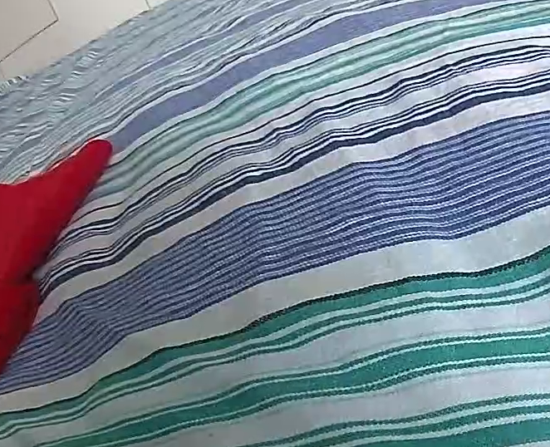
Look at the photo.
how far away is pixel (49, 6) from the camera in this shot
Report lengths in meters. 2.073 m
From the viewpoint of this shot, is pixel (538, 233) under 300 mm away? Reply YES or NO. YES
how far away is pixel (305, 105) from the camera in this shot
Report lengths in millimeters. 280 mm
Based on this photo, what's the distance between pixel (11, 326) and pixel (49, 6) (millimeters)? 2323 mm
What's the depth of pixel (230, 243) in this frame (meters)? 0.202 m
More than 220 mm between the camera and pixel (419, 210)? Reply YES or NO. NO
